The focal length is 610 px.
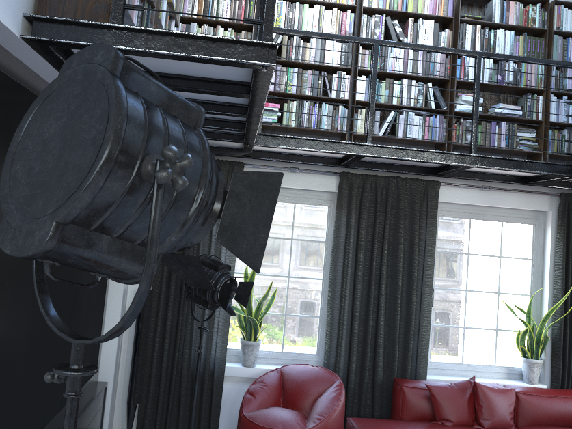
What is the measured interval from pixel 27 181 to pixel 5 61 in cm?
162

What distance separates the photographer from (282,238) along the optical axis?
5594mm

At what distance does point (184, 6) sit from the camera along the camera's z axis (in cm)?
517

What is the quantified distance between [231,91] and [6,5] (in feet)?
3.65

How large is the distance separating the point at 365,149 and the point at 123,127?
3.80 metres

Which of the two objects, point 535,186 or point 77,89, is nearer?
point 77,89

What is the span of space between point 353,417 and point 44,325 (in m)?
2.74

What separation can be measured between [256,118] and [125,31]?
125 centimetres

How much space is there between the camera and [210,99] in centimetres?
338

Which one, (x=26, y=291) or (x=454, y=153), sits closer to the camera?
(x=26, y=291)

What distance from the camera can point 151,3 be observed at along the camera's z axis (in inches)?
130

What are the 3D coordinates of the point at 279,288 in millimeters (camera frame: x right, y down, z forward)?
(-55, 674, 5600)

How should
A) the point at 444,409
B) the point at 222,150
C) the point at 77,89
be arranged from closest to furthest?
1. the point at 77,89
2. the point at 444,409
3. the point at 222,150

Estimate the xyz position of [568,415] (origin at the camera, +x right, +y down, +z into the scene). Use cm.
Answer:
(239, 169, 520)

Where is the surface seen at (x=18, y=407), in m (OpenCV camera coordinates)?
(-1.31, 0.95, 3.08)

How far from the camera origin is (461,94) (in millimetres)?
5382

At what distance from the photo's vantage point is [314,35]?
180 inches

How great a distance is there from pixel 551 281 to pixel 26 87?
487 centimetres

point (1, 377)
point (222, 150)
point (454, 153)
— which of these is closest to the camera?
point (1, 377)

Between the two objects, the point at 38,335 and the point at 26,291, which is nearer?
the point at 26,291

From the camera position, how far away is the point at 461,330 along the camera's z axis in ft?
18.8

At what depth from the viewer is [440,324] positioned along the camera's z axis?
572cm

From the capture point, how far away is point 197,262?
1.18m
